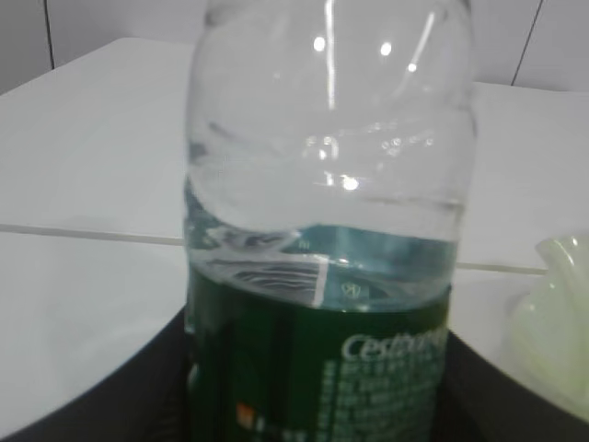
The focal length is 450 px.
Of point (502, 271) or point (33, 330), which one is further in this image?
point (502, 271)

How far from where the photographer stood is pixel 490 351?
20.1 cm

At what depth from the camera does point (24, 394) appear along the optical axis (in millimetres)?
152

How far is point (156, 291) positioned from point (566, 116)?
622 millimetres

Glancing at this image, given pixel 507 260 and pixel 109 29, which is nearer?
pixel 507 260

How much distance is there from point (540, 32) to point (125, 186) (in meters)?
0.75

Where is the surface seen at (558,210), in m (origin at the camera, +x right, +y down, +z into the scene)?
(0.196, 0.003, 0.341)

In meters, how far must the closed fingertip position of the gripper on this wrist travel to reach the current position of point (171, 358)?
0.04

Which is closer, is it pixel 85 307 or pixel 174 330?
pixel 174 330

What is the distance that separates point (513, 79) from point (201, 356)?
852 mm

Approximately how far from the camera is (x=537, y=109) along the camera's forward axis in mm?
640

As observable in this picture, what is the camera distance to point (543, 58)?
78.0 centimetres

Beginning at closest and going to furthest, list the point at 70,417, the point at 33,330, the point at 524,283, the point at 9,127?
the point at 70,417 < the point at 33,330 < the point at 524,283 < the point at 9,127

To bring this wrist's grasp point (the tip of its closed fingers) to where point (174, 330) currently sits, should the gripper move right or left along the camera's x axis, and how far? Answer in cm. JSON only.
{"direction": "left", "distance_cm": 2.8}

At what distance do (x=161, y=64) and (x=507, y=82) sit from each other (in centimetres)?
58.3

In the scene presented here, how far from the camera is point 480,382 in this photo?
76mm

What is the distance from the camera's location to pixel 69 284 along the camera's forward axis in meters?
0.20

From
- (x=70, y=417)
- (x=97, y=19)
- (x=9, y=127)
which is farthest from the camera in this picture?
(x=97, y=19)

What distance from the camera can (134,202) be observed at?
274 mm

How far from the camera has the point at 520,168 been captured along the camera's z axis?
413 millimetres

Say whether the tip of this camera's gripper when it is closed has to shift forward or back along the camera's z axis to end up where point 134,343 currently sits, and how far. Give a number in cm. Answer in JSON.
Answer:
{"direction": "forward", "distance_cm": 5.6}

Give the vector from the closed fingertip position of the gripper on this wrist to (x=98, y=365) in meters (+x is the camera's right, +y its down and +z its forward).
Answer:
(-0.074, 0.026, 0.045)

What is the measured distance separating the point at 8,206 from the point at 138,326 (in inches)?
5.01

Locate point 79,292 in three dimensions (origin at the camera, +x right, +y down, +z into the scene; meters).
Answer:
(-0.094, 0.038, 0.198)

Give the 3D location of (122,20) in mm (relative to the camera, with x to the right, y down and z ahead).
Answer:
(-277, -298, 734)

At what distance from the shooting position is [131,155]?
334 mm

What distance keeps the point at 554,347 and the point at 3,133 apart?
1.246ft
